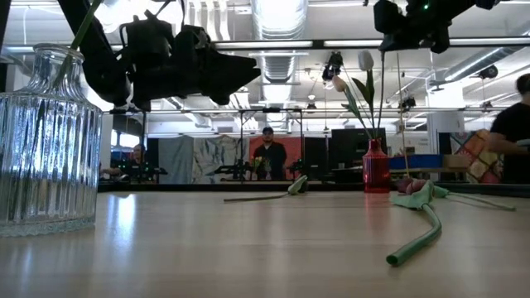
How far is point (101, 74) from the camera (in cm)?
41.2
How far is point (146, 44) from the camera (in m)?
0.447
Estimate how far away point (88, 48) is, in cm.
42.5
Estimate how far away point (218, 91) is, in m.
0.484
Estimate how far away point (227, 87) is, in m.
0.474
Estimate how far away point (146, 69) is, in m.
0.446
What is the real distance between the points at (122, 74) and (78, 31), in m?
0.096
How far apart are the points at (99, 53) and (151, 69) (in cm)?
7.6
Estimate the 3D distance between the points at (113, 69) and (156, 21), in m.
0.114
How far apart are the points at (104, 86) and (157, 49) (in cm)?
10.4
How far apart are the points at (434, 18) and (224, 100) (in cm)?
41.0
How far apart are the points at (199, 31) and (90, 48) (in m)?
0.173
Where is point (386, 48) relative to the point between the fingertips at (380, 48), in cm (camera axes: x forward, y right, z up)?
-2.2, 0.4, -0.8
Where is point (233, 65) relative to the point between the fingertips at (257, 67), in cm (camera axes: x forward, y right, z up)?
-2.6, -3.6, -0.5
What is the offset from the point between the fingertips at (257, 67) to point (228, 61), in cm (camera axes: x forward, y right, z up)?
-2.5, -4.4, 0.2
